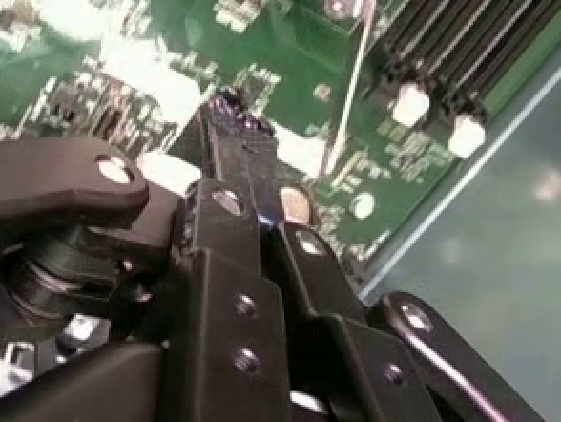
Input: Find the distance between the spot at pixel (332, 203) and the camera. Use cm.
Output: The depth is 25.5 cm.
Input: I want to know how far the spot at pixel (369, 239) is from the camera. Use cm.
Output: Roughly 26.5 cm.
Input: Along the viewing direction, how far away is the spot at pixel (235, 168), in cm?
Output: I'd say 14.5 cm.
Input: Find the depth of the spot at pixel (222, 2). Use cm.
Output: It's 21.2 cm away.
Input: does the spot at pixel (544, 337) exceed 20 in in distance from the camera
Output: Nope.
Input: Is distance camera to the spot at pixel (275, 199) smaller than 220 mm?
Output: Yep.
